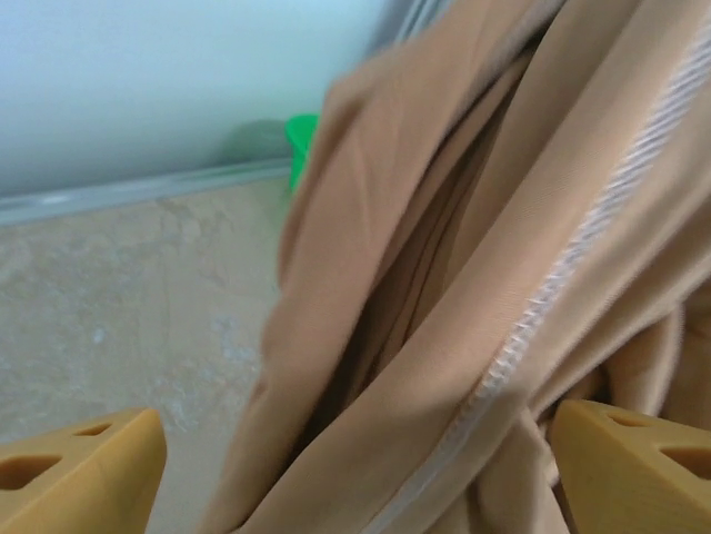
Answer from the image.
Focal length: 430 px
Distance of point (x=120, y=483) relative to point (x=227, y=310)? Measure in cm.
About 40.1 cm.

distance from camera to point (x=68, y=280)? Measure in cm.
It's roughly 41.1 cm from the lens.

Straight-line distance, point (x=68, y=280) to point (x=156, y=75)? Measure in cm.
About 27.3 cm, straight-line.

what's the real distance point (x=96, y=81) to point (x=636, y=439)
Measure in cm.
Roughly 57.9 cm in a straight line.

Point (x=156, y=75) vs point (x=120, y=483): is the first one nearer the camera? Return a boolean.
false

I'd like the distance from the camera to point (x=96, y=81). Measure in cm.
Around 48.2 cm.

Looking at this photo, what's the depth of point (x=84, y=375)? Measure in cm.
35.9 cm, roughly.

